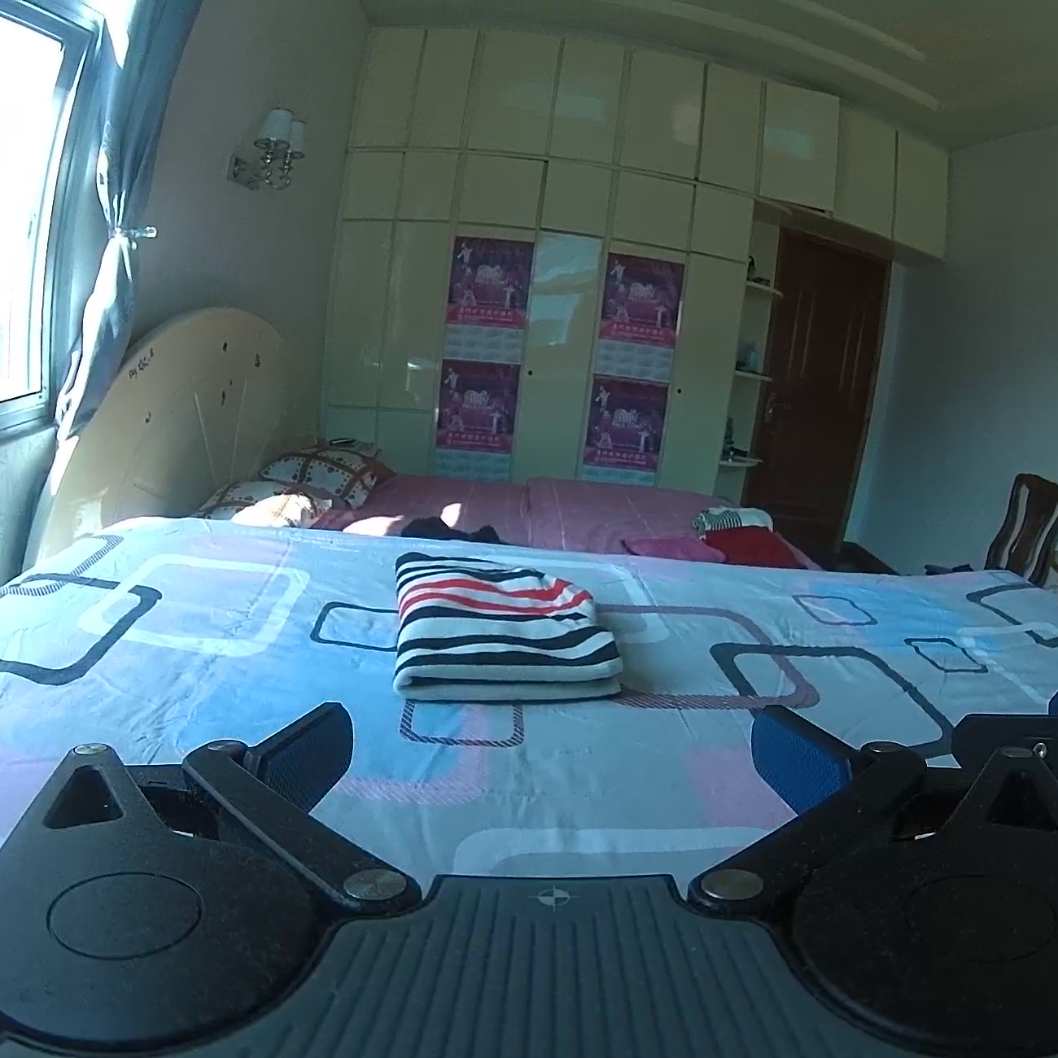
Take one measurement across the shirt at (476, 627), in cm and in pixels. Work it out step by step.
Physical size ≈ 21.6 cm
Edges: (398, 626), (610, 631)
Size in pixels = √((610 − 398)² + (631 − 626)²) = 212 px
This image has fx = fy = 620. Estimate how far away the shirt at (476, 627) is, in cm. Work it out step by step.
Depth = focal length × physical size ÷ size in pixels = 620 × 21.6 ÷ 212 = 63.2 cm
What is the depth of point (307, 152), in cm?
197.0
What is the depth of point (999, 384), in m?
2.493
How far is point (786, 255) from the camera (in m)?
3.179
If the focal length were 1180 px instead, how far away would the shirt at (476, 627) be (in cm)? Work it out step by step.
Depth = focal length × physical size ÷ size in pixels = 1180 × 21.6 ÷ 212 = 120.2 cm
